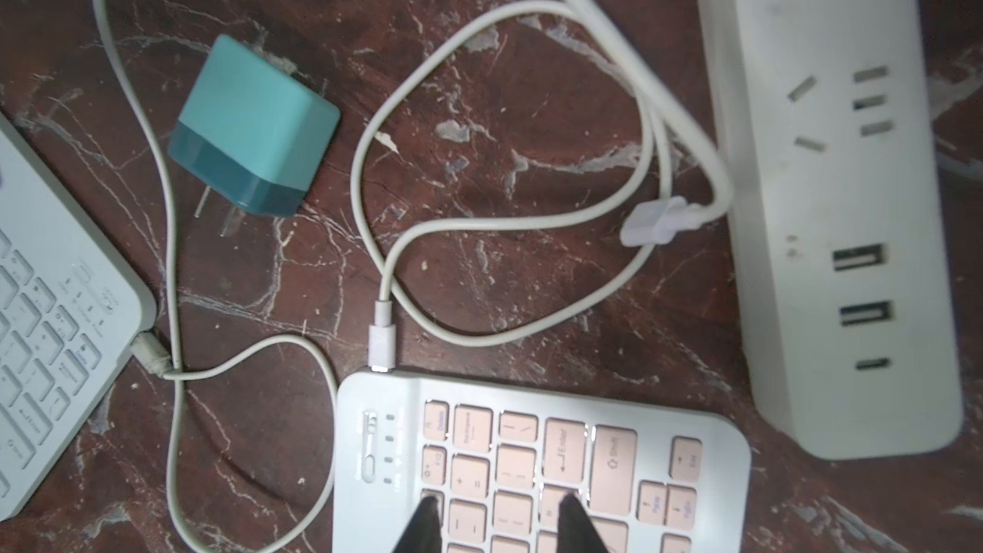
between the white power strip at 811,29 and the small white plug at 643,231, the one farther from the fingertips is the white power strip.
With the white keyboard at 491,448 and the teal charger at 252,134 compared, the object at the greater distance from the fingertips is the teal charger.
